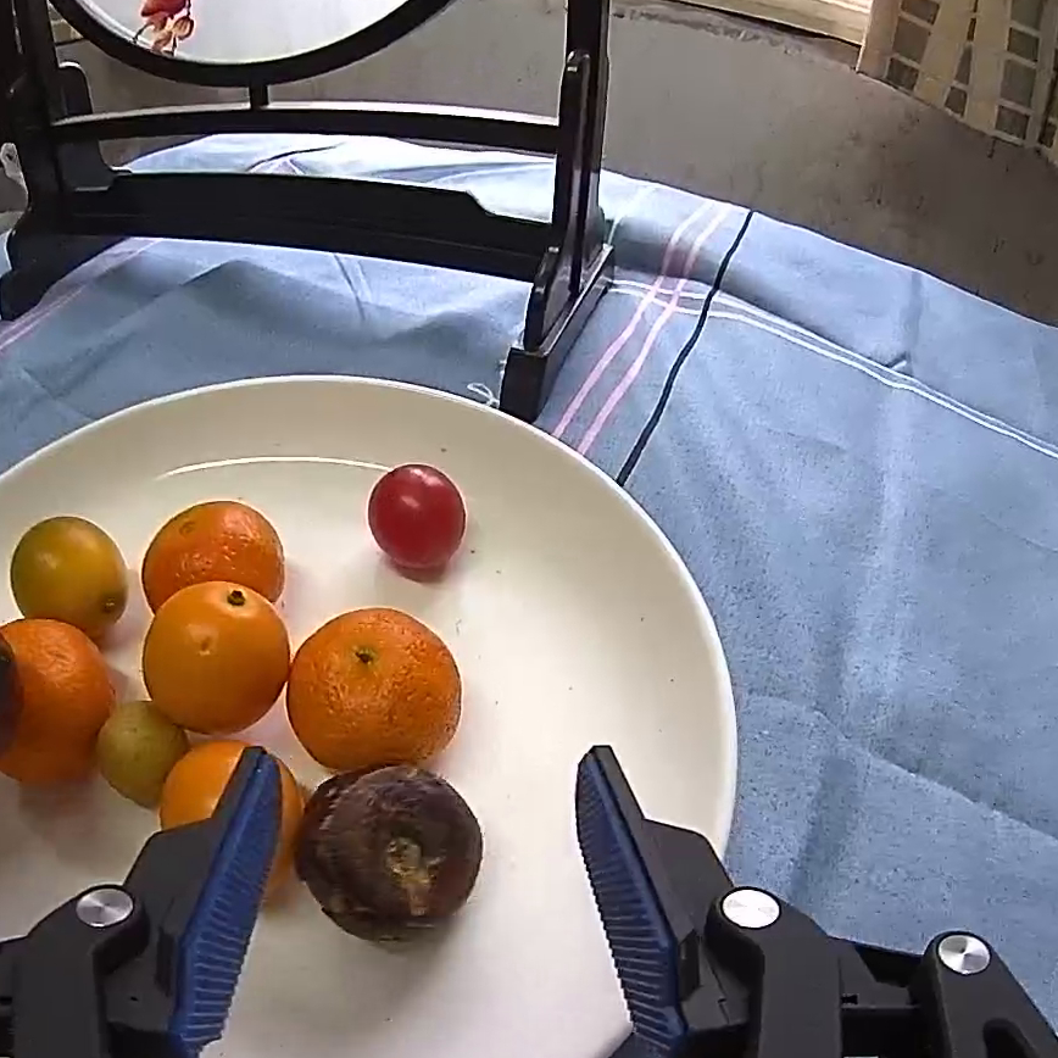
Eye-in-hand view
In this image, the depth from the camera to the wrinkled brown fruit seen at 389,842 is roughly 156 millimeters.
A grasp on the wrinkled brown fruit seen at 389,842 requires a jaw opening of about 42 millimeters.
